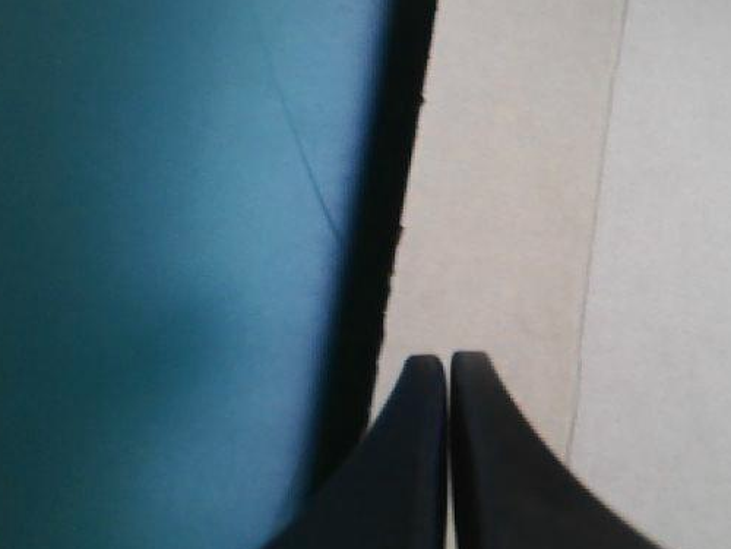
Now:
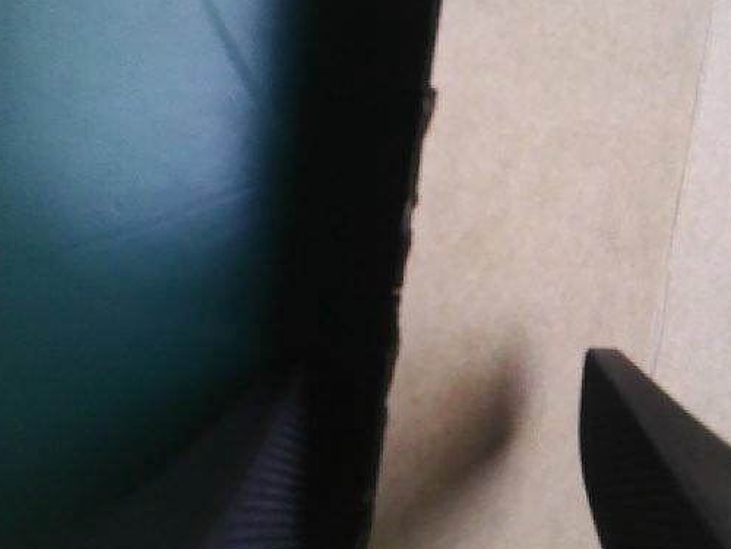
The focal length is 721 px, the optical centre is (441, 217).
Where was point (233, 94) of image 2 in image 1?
[333, 230]
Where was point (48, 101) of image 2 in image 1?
[259, 227]
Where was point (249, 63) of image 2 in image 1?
[342, 217]
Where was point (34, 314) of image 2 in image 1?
[238, 316]
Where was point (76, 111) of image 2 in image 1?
[269, 232]
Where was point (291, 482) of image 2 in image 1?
on the gripper
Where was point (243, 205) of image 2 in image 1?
[332, 281]
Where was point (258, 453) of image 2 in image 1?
on the gripper
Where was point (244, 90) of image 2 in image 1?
[338, 228]
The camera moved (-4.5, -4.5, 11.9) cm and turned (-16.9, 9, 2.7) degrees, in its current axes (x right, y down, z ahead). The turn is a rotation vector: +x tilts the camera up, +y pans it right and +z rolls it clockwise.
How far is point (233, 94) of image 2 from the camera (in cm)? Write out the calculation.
In image 1: (333, 230)
Lens distortion: small
Corrected for the turn = (333, 230) rotated by (16.9, -9, -2.7) degrees = (201, 16)
Shift in y = 16 - 94 = -78 px
Pixels from centre = 16 - 217 = -201 px
Depth = (focal length * move down - pixels from centre * move ahead) / shift = (721 * (-4.5) - (-201) * 11.9) / (-78) = (-3244.5 - (-2391.9)) / (-78) = -852.6 / (-78) = 10.9 cm
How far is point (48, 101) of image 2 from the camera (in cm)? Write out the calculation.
In image 1: (259, 227)
Lens distortion: small
Corrected for the turn = (259, 227) rotated by (16.9, -9, -2.7) degrees = (117, 15)
Shift in y = 15 - 101 = -86 px
Pixels from centre = 15 - 217 = -202 px
Depth = (focal length * move down - pixels from centre * move ahead) / shift = (721 * (-4.5) - (-202) * 11.9) / (-86) = (-3244.5 - (-2403.8)) / (-86) = -840.7 / (-86) = 9.8 cm
